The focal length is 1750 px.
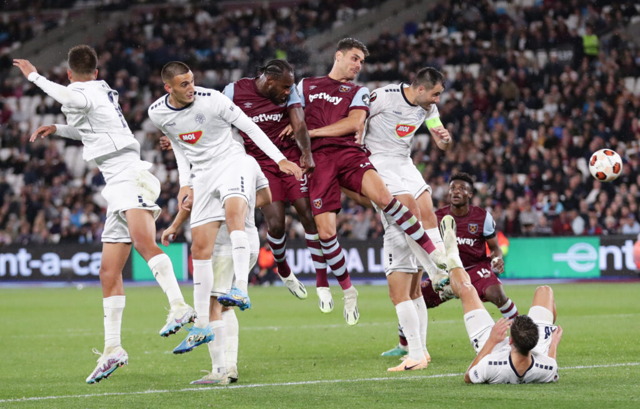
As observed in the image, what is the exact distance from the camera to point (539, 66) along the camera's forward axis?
51750 millimetres

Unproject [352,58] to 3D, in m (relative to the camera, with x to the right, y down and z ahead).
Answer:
(0.34, -1.53, 18.36)

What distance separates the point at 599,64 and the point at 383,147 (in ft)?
108

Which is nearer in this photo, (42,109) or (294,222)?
(294,222)

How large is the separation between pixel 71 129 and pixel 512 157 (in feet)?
101

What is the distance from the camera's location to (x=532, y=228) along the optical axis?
4222cm

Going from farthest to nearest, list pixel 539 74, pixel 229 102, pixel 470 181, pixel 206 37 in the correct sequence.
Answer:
pixel 206 37 → pixel 539 74 → pixel 470 181 → pixel 229 102

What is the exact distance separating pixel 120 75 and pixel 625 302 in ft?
101

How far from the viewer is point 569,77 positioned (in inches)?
1967

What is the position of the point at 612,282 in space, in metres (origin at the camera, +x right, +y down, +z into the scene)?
(6.80, 1.83, 40.78)

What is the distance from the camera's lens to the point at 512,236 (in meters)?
42.4

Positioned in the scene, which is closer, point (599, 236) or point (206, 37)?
point (599, 236)

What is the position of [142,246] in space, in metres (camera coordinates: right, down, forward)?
(-1.55, 0.37, 15.28)

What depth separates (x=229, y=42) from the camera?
61.7 metres

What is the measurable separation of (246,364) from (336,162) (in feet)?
8.00

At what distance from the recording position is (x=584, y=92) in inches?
1933

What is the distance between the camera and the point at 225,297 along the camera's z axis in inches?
553

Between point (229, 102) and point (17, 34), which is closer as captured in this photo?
point (229, 102)

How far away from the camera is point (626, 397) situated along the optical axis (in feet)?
41.3

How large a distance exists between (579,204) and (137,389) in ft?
94.3

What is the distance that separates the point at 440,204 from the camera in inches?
1736

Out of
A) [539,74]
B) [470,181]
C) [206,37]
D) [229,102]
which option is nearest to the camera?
[229,102]

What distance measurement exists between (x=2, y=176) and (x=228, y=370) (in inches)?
1588
